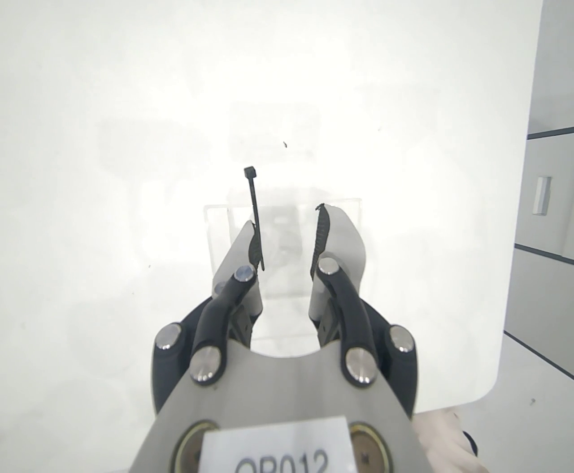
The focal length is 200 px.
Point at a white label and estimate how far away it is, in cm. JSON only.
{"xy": [317, 445], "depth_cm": 4.4}
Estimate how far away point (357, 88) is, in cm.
14.5
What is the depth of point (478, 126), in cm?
15.8
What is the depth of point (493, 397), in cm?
94.8
